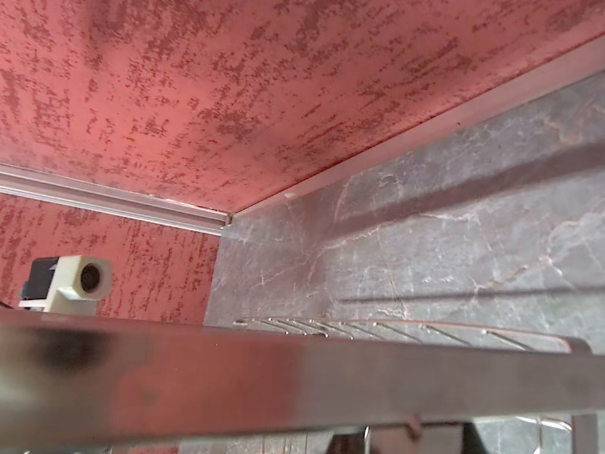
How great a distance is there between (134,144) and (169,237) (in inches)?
13.80

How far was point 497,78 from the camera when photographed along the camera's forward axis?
269mm

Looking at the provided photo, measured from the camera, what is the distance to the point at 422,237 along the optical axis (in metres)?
0.306

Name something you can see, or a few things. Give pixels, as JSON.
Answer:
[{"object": "frame tube", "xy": [255, 383]}]

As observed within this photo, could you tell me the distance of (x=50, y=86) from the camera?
0.398 m

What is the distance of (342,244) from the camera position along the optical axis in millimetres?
418

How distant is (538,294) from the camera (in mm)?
208

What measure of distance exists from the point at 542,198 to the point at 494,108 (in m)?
0.073

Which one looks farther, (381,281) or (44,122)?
(44,122)

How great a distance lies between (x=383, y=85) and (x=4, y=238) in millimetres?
670

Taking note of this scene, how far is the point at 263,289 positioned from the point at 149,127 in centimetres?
23.8

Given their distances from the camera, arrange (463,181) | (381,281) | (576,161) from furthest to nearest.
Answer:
1. (381,281)
2. (463,181)
3. (576,161)

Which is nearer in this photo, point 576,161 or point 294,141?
point 576,161

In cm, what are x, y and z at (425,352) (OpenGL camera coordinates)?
(2.1, -2.0, -7.2)

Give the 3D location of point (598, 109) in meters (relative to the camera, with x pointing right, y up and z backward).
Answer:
(0.152, 0.056, -0.189)

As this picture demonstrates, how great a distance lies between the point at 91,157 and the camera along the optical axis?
1.916ft

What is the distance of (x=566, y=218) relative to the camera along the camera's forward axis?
7.82 inches

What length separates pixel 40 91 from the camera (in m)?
0.409
